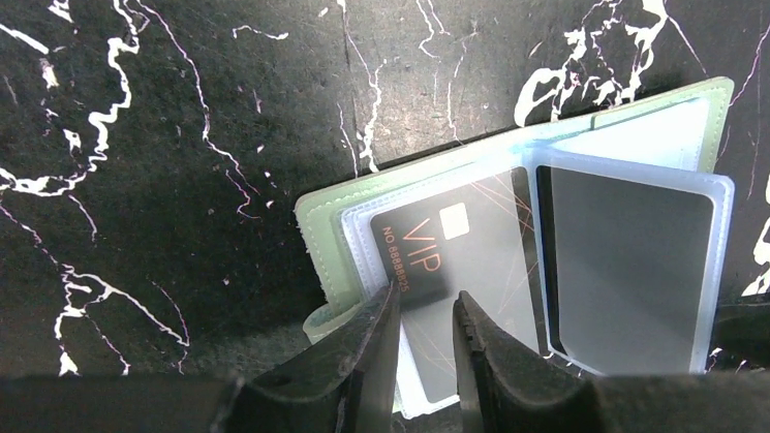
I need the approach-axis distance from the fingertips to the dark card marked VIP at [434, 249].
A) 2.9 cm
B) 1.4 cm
B
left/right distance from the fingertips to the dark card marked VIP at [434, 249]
Right by 0.4 cm
